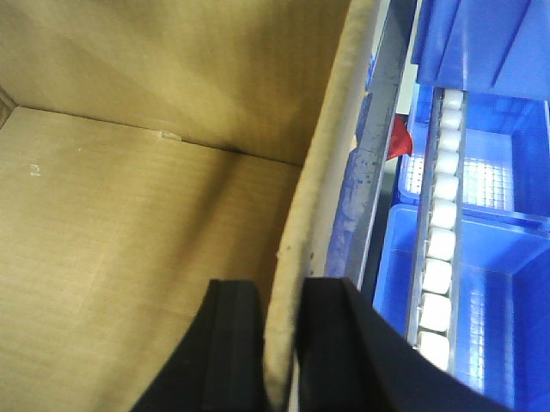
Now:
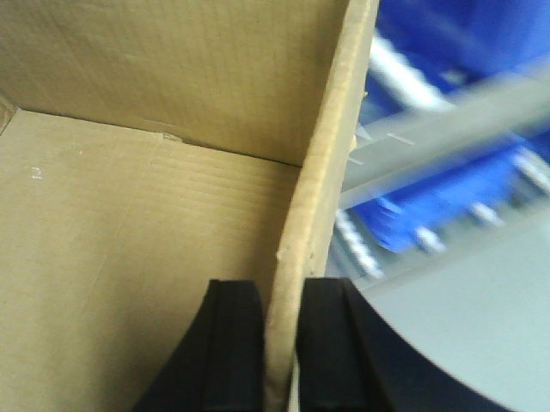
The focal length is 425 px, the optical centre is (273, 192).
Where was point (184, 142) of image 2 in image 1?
[183, 140]
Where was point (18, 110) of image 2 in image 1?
[16, 106]
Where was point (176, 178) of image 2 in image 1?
[175, 175]
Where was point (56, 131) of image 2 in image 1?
[54, 128]
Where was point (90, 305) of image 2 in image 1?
[89, 302]
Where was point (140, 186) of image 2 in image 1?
[139, 184]
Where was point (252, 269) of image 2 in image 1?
[251, 267]
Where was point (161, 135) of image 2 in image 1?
[160, 133]
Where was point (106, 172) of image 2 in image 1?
[105, 170]
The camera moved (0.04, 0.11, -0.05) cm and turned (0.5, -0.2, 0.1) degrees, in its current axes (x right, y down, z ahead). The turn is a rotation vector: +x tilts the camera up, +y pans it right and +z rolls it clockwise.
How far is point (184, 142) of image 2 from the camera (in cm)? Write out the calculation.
Same point in image 1: (183, 140)
Lens distortion: small
Corrected for the turn = (183, 140) rotated by (-0.5, 0.2, -0.1) degrees = (185, 144)
Parallax in y = 144 − 142 = 2 px, too small to triangulate
Depth by eye ≈ 34.0 cm
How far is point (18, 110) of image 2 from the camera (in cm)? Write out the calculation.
Same point in image 1: (16, 106)
Lens distortion: small
Corrected for the turn = (16, 106) rotated by (-0.5, 0.2, -0.1) degrees = (18, 110)
Parallax in x = 18 − 18 = 0 px, too small to triangulate
Depth by eye ≈ 38.2 cm
